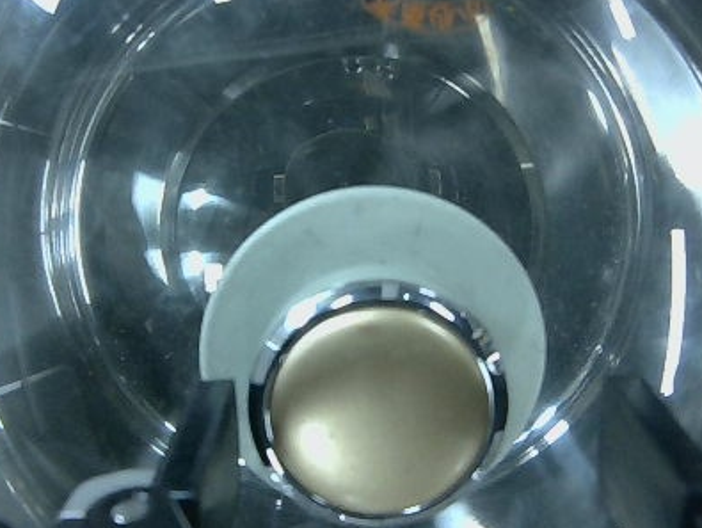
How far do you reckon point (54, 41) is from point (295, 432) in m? 0.113 m
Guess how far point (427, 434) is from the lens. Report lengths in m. 0.143 m
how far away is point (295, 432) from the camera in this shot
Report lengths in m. 0.144 m
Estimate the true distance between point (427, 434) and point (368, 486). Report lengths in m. 0.013 m
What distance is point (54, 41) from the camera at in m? 0.195 m
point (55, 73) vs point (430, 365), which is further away point (55, 73)
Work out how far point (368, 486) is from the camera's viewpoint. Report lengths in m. 0.144 m
